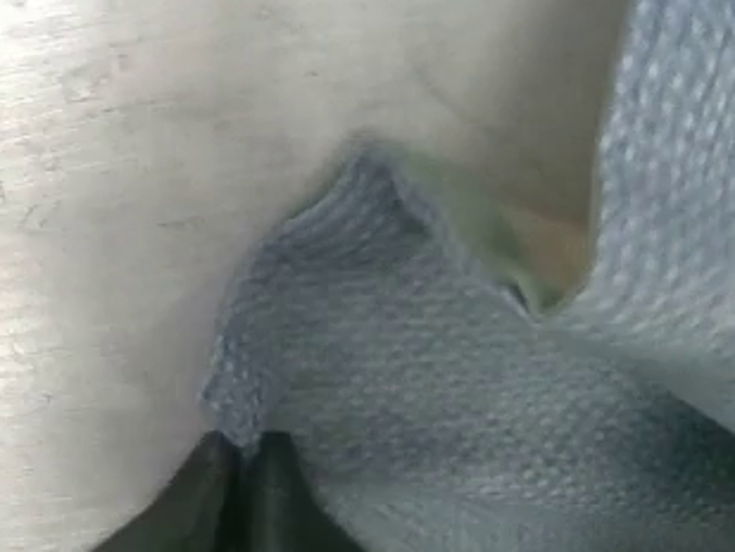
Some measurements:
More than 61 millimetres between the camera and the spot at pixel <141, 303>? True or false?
True
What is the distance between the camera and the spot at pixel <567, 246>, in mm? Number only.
137
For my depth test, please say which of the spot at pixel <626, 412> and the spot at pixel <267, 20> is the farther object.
spot at pixel <626, 412>
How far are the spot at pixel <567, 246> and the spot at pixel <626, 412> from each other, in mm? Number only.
28
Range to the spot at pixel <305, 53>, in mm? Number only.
127
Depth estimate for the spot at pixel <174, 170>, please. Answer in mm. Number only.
129
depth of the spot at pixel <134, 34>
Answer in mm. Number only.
122
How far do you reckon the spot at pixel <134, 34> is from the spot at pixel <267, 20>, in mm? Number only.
18
